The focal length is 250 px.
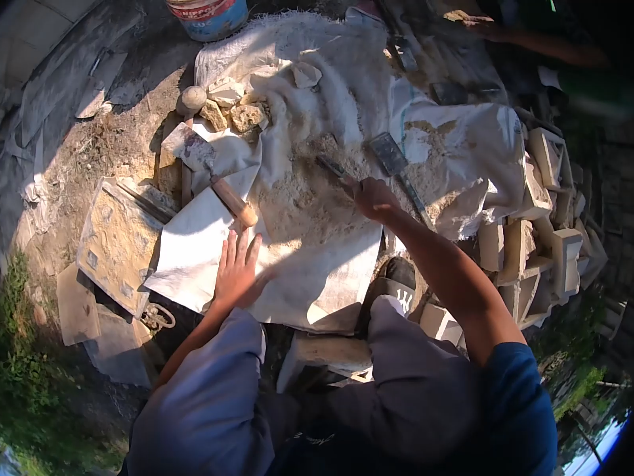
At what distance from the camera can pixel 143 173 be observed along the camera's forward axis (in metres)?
0.48

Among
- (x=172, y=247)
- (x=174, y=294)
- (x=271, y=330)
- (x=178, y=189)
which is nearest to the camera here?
(x=172, y=247)

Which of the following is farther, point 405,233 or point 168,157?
point 168,157

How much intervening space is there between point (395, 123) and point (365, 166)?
0.14 meters

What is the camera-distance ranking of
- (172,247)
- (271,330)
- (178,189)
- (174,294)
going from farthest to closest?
(271,330), (178,189), (174,294), (172,247)

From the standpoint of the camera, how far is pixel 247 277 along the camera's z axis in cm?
49.7

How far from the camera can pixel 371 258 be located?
1.849ft

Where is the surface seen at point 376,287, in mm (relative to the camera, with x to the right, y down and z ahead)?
(147, 122, 585)

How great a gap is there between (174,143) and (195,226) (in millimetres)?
180

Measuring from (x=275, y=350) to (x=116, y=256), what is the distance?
1.450ft

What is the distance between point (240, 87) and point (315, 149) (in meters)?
0.23

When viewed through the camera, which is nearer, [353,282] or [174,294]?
[174,294]

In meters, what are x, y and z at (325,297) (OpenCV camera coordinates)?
(0.022, 0.139, 0.567)

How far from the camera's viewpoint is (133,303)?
40.4 centimetres

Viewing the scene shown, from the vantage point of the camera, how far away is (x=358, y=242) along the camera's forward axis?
0.56 m

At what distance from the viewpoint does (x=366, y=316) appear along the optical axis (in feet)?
1.92

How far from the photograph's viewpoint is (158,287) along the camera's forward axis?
1.292 ft

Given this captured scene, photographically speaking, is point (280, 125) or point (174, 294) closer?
point (174, 294)

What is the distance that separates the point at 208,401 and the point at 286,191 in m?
0.44

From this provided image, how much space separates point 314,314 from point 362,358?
6.25 inches

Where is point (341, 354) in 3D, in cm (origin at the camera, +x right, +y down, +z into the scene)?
(5.9, 26.3, 50.7)

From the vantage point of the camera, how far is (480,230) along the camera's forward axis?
24.38 inches

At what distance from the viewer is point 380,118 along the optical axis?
51.6 centimetres
